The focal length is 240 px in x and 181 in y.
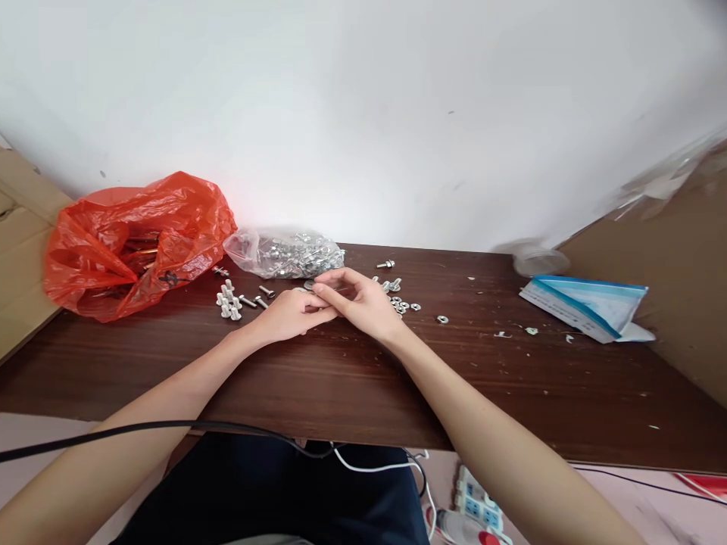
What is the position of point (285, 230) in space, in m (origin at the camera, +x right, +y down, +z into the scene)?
(-0.140, -0.103, 0.427)

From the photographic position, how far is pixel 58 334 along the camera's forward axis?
0.648ft

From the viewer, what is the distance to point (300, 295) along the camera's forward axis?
0.273m

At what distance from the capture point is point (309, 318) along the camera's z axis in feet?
0.873

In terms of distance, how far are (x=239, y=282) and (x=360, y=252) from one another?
9.56 inches

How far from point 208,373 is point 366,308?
0.576 ft

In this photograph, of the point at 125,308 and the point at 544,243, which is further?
the point at 544,243

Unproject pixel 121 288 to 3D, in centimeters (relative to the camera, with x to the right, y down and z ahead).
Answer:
(-34.2, 3.1, 26.6)

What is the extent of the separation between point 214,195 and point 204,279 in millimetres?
162

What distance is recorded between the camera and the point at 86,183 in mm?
286

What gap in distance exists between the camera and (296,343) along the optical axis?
0.289 m

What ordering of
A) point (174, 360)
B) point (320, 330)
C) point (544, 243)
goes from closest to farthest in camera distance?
point (174, 360), point (320, 330), point (544, 243)

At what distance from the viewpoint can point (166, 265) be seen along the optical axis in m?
0.263

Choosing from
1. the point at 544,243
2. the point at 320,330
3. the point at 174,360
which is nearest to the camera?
the point at 174,360

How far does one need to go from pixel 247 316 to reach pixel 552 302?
1.471 ft

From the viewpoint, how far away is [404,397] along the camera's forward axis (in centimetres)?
28.2

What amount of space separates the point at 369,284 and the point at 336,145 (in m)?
0.324

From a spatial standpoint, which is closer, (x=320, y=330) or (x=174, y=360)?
(x=174, y=360)

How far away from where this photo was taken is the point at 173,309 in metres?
0.269

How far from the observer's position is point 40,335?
0.634ft

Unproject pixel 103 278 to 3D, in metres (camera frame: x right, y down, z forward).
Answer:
(-0.330, 0.010, 0.234)

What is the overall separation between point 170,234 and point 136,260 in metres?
0.098
